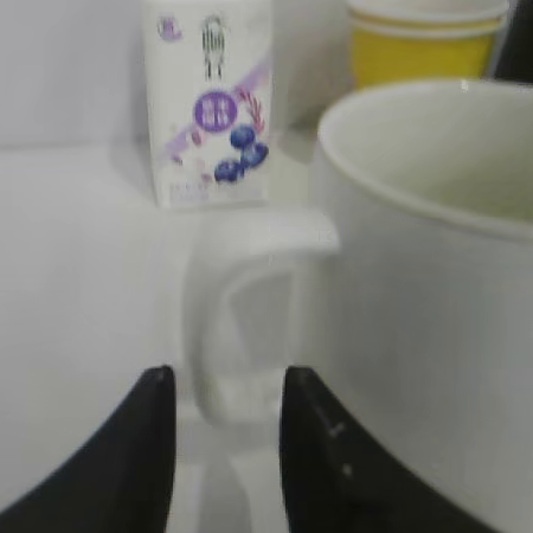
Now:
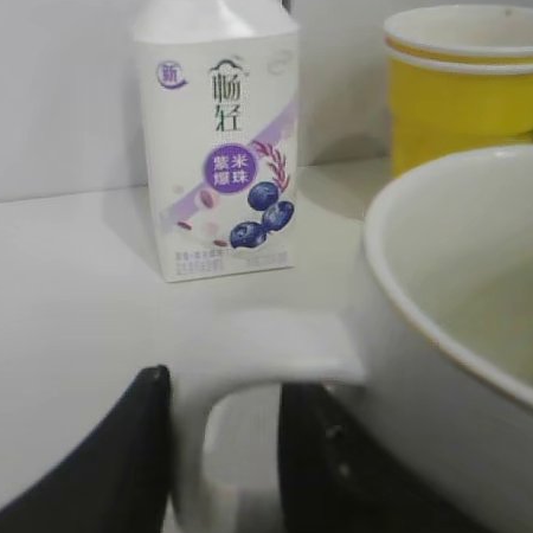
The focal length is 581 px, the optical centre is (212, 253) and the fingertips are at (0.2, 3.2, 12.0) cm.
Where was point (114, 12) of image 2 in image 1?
out of view
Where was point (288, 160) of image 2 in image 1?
[263, 107]
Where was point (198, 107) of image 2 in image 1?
[190, 57]
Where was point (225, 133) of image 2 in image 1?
[212, 81]
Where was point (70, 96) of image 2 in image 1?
[84, 57]
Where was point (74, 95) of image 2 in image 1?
[87, 56]
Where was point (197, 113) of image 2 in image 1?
[189, 62]
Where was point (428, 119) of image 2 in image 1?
[380, 76]
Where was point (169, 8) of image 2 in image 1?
out of view
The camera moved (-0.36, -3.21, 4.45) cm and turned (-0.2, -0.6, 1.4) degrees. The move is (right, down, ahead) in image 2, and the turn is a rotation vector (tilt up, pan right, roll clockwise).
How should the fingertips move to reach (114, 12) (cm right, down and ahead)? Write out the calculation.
Same point in image 1: out of view, so can't triangulate
Depth by eye ≈ 26.3 cm
Right of the camera = (x − centre x) × depth ÷ focal length = (114 − 212) × 26.3 ÷ 581 = -4.4 cm
Down from the camera = (y − centre y) × depth ÷ focal length = (12 − 253) × 26.3 ÷ 581 = -10.9 cm
Offset = (right, down, depth) − fingertips = (-4.4, -10.9, 26.3) − (0.2, 3.2, 12.0) = (-4.6, -14.1, 14.3) cm
Between the fingers? no
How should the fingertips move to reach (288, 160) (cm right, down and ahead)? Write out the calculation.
Same point in image 1: (263, 107)
Lens distortion: small
With the camera's turn undone = (263, 107) rotated by (0.2, 0.6, -1.4) degrees = (266, 103)
Parallax in y = 103 − 160 = -57 px
Pixels from centre = 103 − 253 = -150 px
Depth = (focal length × move down − pixels from centre × move ahead) ÷ parallax = (581 × (-3.21) − (-150) × 4.45) ÷ (-57) = (-1865.01 − (-667.5)) ÷ (-57) = -1197.51 ÷ (-57) = 21.0 cm
Right of the camera = (x − centre x) × depth ÷ focal length = (288 − 212) × 21.0 ÷ 581 = 2.7 cm
Down from the camera = (y − centre y) × depth ÷ focal length = (160 − 253) × 21.0 ÷ 581 = -3.4 cm
Offset = (right, down, depth) − fingertips = (2.7, -3.4, 21.0) − (0.2, 3.2, 12.0) = (2.5, -6.6, 9.0) cm
Between the fingers? no
